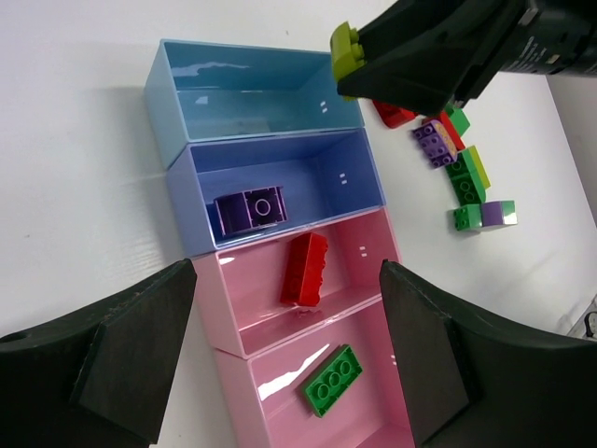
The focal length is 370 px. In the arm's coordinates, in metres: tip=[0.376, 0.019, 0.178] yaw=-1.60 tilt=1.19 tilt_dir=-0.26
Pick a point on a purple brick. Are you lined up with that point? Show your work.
Purple brick: at (249, 210)
Spot straight below the gripper: (185, 294)
Gap right in the picture ≈ 0.038 m
Gap up in the picture ≈ 0.067 m
Picture right, in the arm's axes = (cos(yaw), sin(yaw)) = (cos(-1.60), sin(-1.60)) = (-0.029, -1.000)
Picture up, in the arm's axes = (-sin(yaw), cos(yaw)) = (1.000, -0.029)
Move = gap right × picture right + gap up × picture up = 0.038 × (-0.029, -1.000) + 0.067 × (1.000, -0.029) = (0.066, -0.040) m
Goal = tip + move = (0.376, 0.019) + (0.066, -0.040) = (0.442, -0.021) m
Length of the move = √(0.066² + (-0.040)²) = 0.077 m
Lined up (within 0.02 m)? 0.077 ≥ 0.02, so no
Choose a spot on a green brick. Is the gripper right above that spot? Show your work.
Green brick: at (332, 378)
Spot straight below the gripper: (185, 294)
Gap right in the picture ≈ 0.142 m
Gap up in the picture ≈ -0.075 m
Picture right, in the arm's axes = (cos(yaw), sin(yaw)) = (cos(-1.60), sin(-1.60)) = (-0.029, -1.000)
Picture up, in the arm's axes = (-sin(yaw), cos(yaw)) = (1.000, -0.029)
Move = gap right × picture right + gap up × picture up = 0.142 × (-0.029, -1.000) + (-0.075) × (1.000, -0.029) = (-0.079, -0.140) m
Goal = tip + move = (0.376, 0.019) + (-0.079, -0.140) = (0.297, -0.121) m
Length of the move = √((-0.079)² + (-0.140)²) = 0.161 m
Lined up (within 0.02 m)? 0.161 ≥ 0.02, so no
